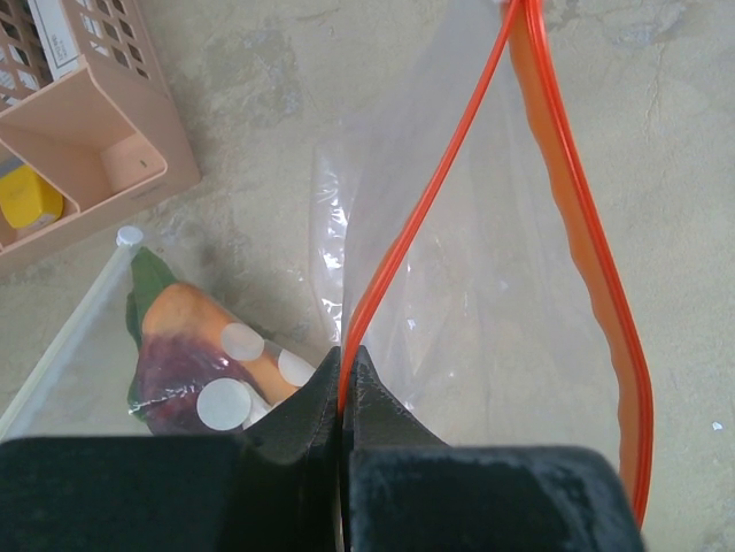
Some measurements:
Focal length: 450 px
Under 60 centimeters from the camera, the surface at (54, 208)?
Yes.
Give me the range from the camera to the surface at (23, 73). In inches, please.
13.2 inches.
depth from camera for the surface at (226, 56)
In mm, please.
351 millimeters.
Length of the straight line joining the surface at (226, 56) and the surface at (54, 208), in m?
0.178 meters.
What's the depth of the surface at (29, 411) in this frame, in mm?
218 millimeters.
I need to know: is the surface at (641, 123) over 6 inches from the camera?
Yes.
